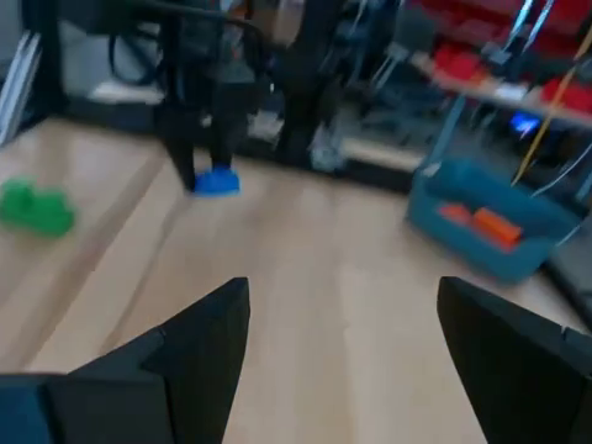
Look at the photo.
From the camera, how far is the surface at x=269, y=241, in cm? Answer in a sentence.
The surface at x=269, y=241 appears at a camera distance of 45.7 cm.
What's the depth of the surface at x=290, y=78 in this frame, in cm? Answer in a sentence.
The z-distance from the camera to the surface at x=290, y=78 is 53.2 cm.
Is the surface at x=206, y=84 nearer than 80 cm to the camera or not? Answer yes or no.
Yes
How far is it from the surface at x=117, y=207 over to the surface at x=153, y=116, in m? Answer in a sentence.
Taking depth into account, the surface at x=117, y=207 and the surface at x=153, y=116 are 0.138 m apart.
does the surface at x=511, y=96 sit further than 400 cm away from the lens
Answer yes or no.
No
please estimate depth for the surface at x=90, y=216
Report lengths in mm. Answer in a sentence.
In this image, the depth of the surface at x=90, y=216 is roughly 423 mm.
